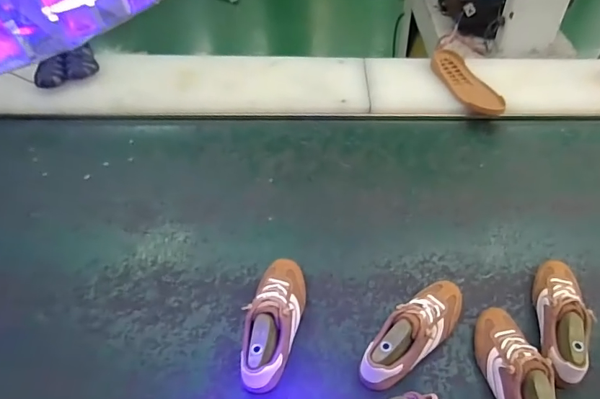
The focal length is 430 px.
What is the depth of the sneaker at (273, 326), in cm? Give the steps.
Opposite edges: (291, 260), (247, 390)
True size across the line of sight ≈ 22.3 cm
Size in the image = sqrt((291 - 247)^2 + (390 - 260)^2) = 137 px
Distance from the camera = focal length * true size / size in the image = 430 * 22.3 / 137 = 70.0 cm
